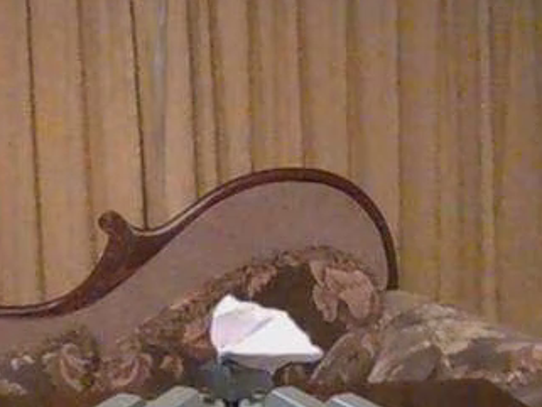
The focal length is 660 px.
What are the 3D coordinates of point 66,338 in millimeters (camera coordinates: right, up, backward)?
(-526, -350, -1643)

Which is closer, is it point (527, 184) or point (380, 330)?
point (380, 330)

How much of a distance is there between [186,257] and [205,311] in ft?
0.858

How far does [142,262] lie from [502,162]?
1.447m

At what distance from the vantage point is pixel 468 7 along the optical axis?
2.552 metres

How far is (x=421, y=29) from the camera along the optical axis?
2.528m

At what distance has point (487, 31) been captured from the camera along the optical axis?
255.1 cm

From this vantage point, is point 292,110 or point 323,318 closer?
point 323,318

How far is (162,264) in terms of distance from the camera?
185.1 cm

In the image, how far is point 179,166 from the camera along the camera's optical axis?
237.8 cm

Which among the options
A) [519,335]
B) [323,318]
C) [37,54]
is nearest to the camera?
[519,335]

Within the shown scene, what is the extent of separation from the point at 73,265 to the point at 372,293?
1.187 metres

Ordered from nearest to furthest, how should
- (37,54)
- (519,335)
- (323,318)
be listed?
(519,335)
(323,318)
(37,54)

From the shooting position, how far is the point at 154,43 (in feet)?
7.783

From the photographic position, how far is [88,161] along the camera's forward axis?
7.707 feet

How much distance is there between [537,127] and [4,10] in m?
2.006

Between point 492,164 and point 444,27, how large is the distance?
21.00 inches

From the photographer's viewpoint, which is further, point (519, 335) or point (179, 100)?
point (179, 100)

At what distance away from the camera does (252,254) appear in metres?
1.816

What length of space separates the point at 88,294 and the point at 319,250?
2.230 feet

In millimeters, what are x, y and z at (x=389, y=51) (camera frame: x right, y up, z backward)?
(425, 555, -2506)

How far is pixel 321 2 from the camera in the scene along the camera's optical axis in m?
2.480

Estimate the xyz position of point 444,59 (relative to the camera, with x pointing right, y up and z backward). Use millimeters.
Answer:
(632, 527, -2542)
